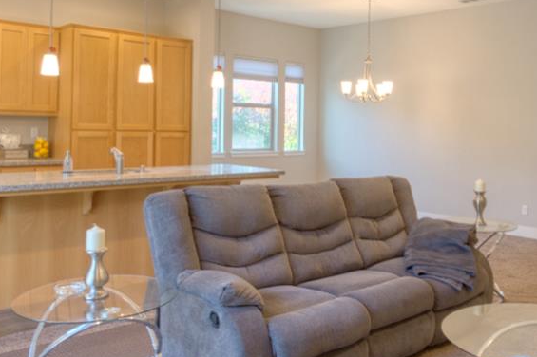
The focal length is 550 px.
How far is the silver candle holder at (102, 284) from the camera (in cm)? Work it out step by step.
Endpoints: (89, 252), (108, 320)
Real size: about 29.8 cm
Size in pixels = sqrt((108 - 89)^2 + (320 - 252)^2) = 71 px
Distance from the camera = focal length * real size / size in pixels = 550 * 29.8 / 71 = 230.8 cm
